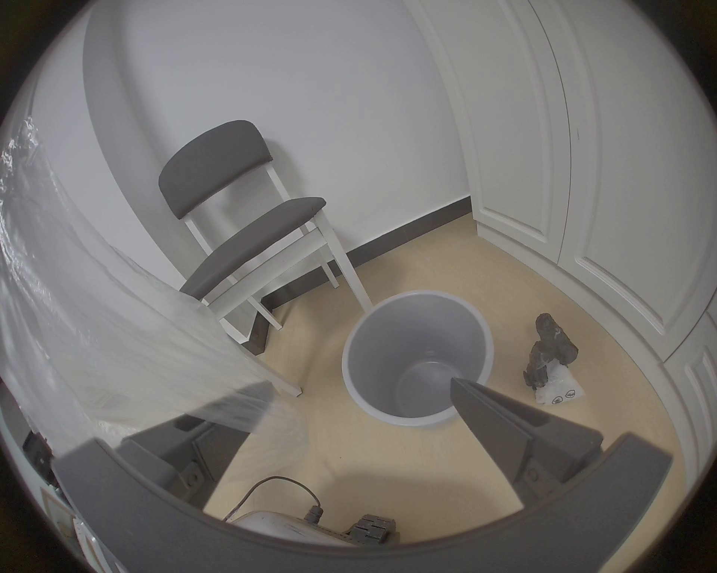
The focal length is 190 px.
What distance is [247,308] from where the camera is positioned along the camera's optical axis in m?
0.806

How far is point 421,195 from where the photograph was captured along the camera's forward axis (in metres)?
0.832

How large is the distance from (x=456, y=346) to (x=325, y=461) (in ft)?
1.369

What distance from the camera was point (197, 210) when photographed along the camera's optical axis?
639 millimetres

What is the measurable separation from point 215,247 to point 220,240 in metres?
0.043

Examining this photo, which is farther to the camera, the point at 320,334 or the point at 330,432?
the point at 320,334

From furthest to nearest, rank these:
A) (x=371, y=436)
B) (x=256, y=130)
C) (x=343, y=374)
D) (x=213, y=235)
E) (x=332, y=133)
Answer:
(x=213, y=235)
(x=332, y=133)
(x=256, y=130)
(x=371, y=436)
(x=343, y=374)

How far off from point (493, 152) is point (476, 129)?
0.092m

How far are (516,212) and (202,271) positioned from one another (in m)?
0.874

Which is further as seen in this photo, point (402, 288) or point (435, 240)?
point (435, 240)

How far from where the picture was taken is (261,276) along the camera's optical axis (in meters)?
0.364

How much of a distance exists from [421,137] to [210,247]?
3.105 ft

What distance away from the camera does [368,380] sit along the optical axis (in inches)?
13.28

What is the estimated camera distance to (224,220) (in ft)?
2.289

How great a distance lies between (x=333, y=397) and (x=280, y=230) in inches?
18.03

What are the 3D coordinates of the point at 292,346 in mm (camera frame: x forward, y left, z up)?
(726, 257, -232)

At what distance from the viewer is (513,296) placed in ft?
1.615

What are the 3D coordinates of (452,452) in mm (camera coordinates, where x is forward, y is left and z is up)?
(297, -195, -341)

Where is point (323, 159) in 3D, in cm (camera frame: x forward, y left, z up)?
(66.8, 13.4, 50.4)

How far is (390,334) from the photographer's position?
1.295 ft

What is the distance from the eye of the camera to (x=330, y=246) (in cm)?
41.4

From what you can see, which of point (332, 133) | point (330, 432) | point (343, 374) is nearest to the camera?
point (343, 374)

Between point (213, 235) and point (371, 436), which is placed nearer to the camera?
point (371, 436)
